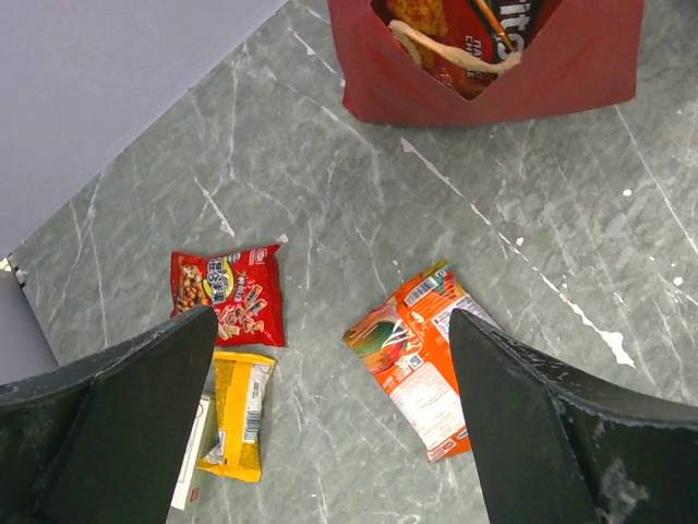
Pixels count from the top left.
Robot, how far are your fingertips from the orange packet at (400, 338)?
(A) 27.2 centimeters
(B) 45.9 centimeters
A
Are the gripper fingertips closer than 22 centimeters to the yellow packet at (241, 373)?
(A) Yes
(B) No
B
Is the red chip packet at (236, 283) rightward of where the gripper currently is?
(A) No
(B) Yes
A
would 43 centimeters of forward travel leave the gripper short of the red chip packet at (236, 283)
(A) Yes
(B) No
B
